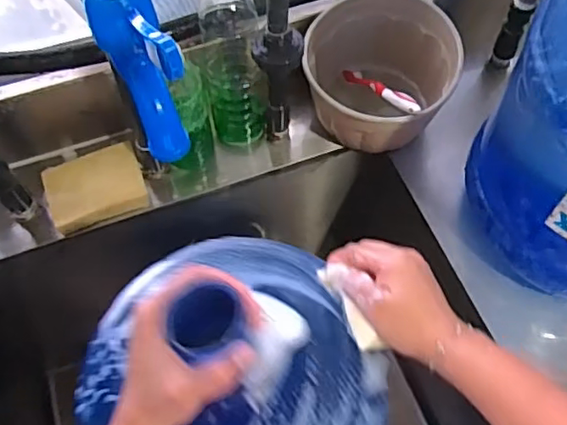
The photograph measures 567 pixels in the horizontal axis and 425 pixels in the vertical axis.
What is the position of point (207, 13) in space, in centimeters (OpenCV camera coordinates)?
(-7.5, -19.5, 56.9)

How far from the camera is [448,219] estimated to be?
0.65 metres

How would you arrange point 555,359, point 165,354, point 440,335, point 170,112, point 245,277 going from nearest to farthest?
1. point 170,112
2. point 165,354
3. point 440,335
4. point 245,277
5. point 555,359

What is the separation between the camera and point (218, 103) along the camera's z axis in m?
0.67

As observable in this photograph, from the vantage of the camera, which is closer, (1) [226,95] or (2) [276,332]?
(2) [276,332]

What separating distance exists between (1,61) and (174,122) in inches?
15.03

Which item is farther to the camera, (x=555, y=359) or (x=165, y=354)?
(x=555, y=359)

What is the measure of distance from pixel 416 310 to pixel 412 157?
0.28 m

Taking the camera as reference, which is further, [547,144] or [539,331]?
[539,331]

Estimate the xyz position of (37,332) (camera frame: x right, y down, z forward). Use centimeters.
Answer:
(-29.2, 14.3, 70.6)

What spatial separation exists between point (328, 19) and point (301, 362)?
16.26 inches

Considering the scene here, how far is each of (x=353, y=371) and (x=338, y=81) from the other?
0.39 meters

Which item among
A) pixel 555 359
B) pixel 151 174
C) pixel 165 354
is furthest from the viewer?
pixel 151 174

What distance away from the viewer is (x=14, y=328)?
27.05 inches

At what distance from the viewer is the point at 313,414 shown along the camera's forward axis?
1.445ft

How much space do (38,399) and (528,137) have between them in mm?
624

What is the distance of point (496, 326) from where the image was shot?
0.58m

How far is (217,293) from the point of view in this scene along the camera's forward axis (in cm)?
38.5

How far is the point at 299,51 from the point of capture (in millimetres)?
586

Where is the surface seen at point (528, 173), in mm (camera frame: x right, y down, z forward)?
(214, -34, 502)

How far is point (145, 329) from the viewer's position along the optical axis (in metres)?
0.38

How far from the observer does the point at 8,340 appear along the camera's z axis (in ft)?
2.25

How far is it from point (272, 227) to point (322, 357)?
2.627ft
